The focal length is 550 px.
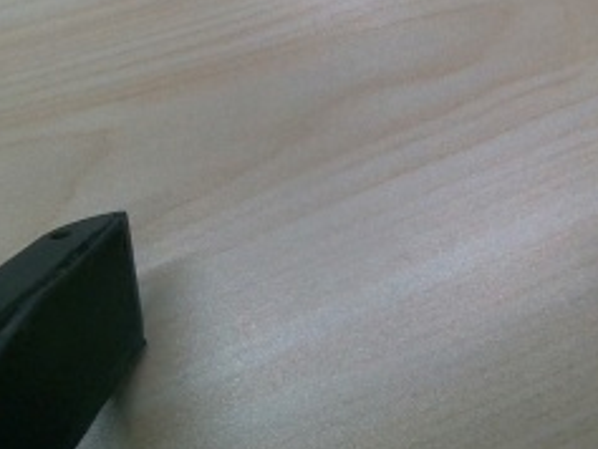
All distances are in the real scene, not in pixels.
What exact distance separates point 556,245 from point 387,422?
0.045 metres

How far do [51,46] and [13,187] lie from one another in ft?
0.121

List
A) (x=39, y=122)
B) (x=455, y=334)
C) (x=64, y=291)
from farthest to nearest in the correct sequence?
(x=39, y=122), (x=455, y=334), (x=64, y=291)

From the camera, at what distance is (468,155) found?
109 mm

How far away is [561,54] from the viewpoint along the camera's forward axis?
11.8 centimetres

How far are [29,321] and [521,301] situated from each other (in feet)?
0.252

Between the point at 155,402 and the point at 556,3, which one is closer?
the point at 155,402

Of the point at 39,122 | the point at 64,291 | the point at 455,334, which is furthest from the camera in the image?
the point at 39,122

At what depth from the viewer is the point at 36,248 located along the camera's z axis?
7.5 centimetres

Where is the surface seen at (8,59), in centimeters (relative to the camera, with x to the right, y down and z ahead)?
(-6.6, -3.8, 12.9)

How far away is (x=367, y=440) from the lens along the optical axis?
0.293ft

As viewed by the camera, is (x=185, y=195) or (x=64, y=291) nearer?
(x=64, y=291)

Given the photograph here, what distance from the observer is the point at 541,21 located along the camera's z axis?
4.81 inches

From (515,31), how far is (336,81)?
4.4cm

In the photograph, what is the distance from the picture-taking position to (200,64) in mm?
124

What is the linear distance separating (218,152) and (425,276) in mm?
49

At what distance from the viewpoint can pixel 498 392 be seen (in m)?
0.090

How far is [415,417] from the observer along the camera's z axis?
90mm

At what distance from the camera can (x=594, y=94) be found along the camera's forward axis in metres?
0.113

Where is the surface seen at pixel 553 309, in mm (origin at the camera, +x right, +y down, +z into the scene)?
(46, 15, 95)

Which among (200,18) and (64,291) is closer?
(64,291)

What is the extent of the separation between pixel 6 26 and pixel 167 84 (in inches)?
1.75

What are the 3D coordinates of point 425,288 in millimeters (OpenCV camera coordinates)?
(23, 12, 99)
